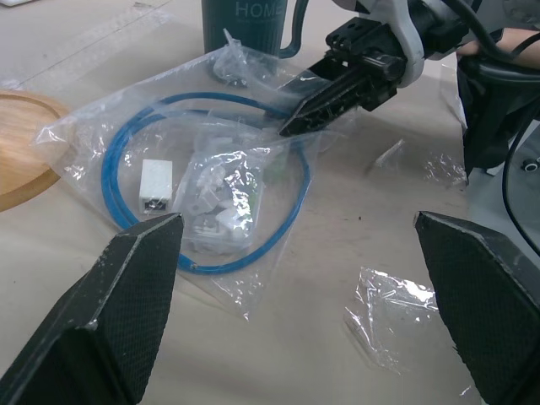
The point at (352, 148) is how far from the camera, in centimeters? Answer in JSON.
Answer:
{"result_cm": 25}
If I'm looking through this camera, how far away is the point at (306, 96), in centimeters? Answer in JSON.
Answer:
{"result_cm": 23}
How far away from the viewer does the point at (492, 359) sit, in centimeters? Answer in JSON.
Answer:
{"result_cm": 7}
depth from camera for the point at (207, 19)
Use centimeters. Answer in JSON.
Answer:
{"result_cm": 27}
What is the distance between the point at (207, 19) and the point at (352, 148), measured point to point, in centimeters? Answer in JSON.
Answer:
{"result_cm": 16}
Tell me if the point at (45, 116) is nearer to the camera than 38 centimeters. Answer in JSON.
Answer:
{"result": true}
